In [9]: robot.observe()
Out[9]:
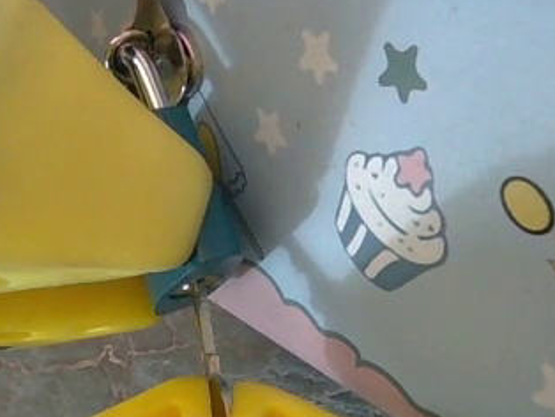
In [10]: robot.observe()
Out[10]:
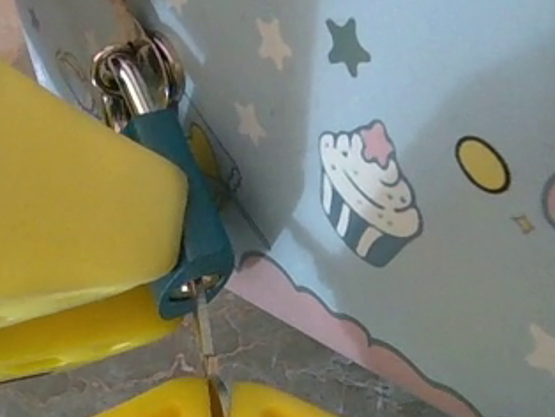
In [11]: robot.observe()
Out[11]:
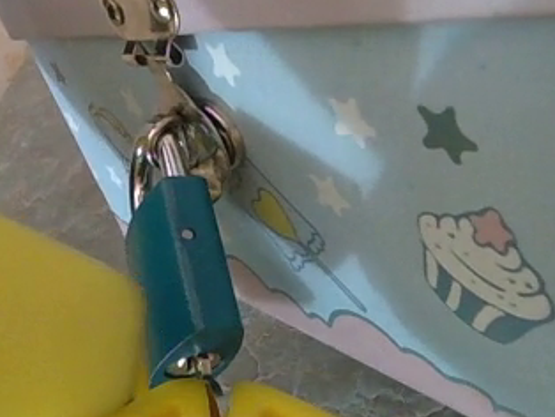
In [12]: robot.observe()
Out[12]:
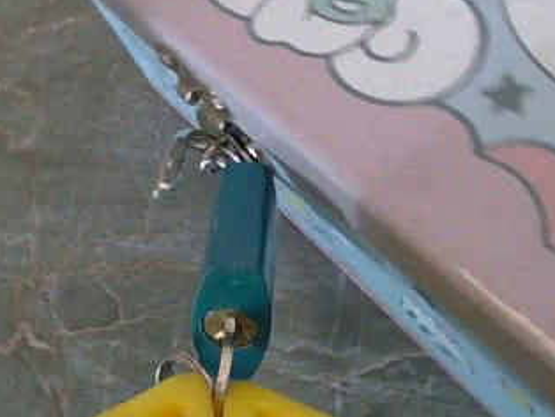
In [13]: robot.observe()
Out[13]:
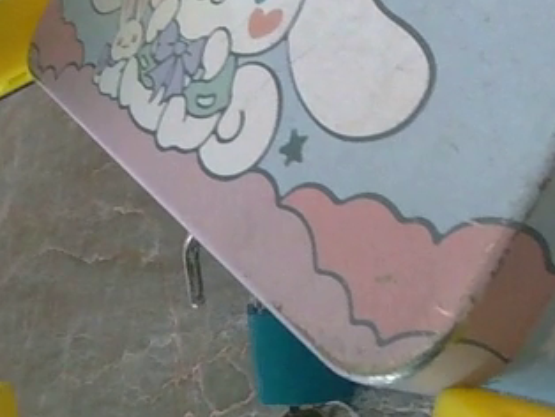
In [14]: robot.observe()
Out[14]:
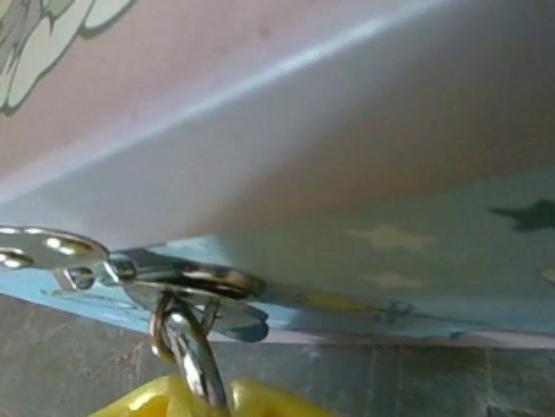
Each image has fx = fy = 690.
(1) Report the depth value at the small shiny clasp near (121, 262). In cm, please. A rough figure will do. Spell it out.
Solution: eight centimetres
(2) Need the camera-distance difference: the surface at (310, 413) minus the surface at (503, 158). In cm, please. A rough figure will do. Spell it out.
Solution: four centimetres
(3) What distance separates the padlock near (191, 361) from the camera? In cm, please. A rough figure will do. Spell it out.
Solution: nine centimetres
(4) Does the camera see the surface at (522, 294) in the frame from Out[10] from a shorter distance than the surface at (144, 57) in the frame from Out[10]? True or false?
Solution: true
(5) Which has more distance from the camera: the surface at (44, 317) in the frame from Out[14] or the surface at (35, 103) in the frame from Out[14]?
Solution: the surface at (44, 317) in the frame from Out[14]
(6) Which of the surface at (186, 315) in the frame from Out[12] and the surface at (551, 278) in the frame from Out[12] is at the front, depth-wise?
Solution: the surface at (551, 278) in the frame from Out[12]
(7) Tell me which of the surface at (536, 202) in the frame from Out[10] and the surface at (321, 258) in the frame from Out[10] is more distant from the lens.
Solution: the surface at (321, 258) in the frame from Out[10]
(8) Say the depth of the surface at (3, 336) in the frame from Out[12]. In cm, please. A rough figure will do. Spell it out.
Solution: eighteen centimetres
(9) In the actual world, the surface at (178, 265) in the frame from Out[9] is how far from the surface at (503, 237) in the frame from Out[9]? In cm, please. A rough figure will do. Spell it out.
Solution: four centimetres
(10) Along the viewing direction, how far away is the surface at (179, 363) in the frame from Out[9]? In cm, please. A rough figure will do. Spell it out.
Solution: twenty-two centimetres
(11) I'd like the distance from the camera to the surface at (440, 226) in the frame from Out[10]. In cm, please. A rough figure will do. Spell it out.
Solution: eight centimetres
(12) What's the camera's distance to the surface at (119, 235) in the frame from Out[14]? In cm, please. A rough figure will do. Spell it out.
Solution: seven centimetres
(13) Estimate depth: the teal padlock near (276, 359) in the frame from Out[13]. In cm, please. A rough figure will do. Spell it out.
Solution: seventeen centimetres
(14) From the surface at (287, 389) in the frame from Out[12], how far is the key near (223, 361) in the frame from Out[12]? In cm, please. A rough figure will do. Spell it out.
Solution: six centimetres
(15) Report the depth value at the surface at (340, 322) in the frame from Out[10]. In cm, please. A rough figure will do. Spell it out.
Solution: eleven centimetres
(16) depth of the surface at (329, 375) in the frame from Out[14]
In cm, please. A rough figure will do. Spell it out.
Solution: thirteen centimetres
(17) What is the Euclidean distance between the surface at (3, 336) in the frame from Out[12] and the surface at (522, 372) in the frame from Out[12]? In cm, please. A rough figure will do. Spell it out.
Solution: fifteen centimetres
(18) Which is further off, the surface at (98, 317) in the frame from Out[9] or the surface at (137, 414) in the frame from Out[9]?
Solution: the surface at (98, 317) in the frame from Out[9]
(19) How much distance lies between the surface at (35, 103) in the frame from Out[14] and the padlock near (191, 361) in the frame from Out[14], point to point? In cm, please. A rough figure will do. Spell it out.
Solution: four centimetres
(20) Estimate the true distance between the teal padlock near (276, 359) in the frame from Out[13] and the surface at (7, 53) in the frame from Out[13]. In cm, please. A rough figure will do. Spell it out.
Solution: twelve centimetres
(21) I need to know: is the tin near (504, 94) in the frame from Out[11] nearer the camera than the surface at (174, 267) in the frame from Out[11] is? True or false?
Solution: true
